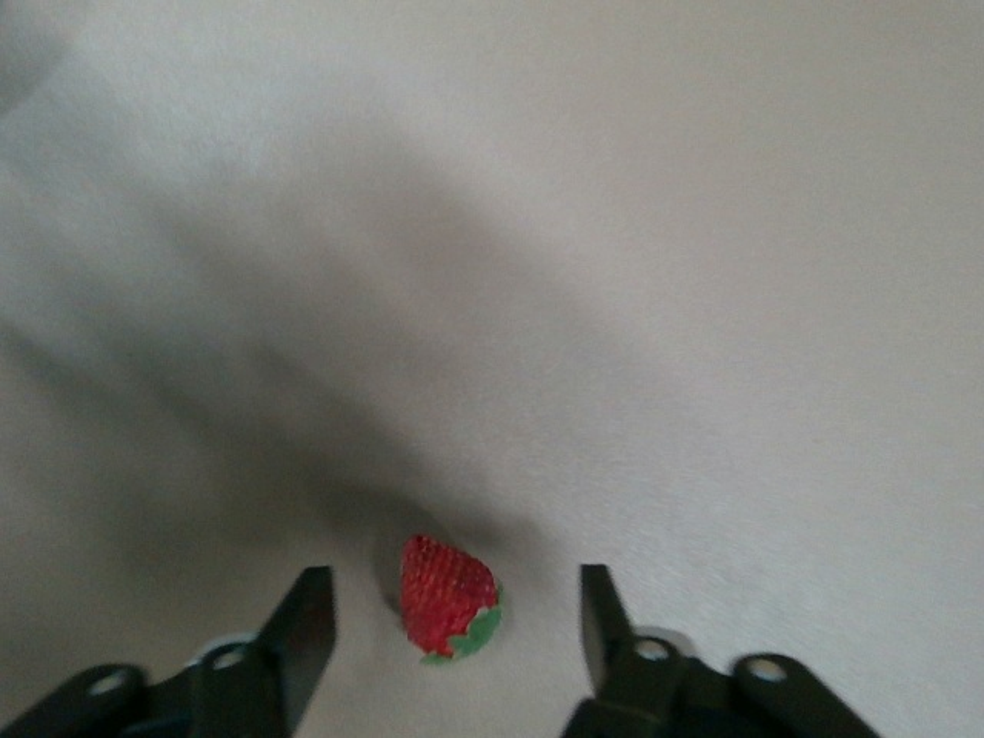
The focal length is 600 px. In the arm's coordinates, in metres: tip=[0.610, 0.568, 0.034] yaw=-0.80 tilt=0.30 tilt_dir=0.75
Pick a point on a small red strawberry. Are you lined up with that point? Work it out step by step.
Small red strawberry: at (448, 600)
Going straight down, the gripper lands at: (459, 578)
Gap right in the image ≈ -0.003 m
Gap up in the image ≈ -0.006 m
Image right, in the arm's axes = (cos(yaw), sin(yaw)) = (cos(-0.80), sin(-0.80)) = (0.697, -0.717)
Image up, in the arm's axes = (-sin(yaw), cos(yaw)) = (0.717, 0.697)
Move = gap right × image right + gap up × image up = -0.003 × (0.697, -0.717) + (-0.006) × (0.717, 0.697) = (-0.006, -0.002) m
Goal = tip + move = (0.610, 0.568) + (-0.006, -0.002) = (0.604, 0.566) m
Length of the move = √((-0.006)² + (-0.002)²) = 0.006 m
Lined up (within 0.02 m)? 0.006 < 0.02, so yes
